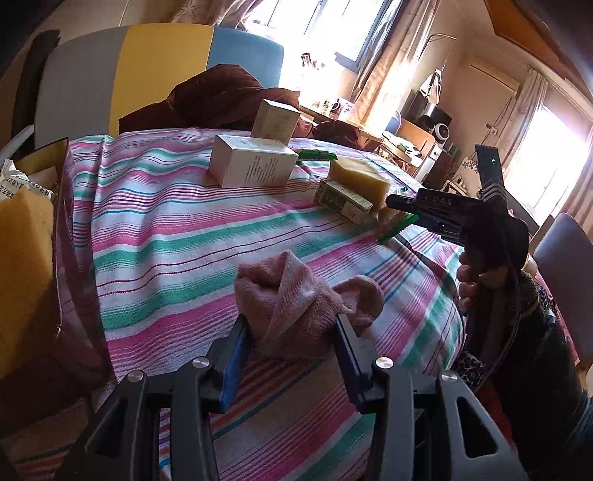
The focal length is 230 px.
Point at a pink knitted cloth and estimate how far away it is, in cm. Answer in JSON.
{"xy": [291, 308], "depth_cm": 9.8}
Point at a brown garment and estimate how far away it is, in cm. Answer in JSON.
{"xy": [223, 97], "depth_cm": 35.5}
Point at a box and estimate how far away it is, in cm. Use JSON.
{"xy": [239, 161], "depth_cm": 22.8}
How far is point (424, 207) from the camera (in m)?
0.190
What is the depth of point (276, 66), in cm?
79.2
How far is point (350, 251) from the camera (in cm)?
23.3
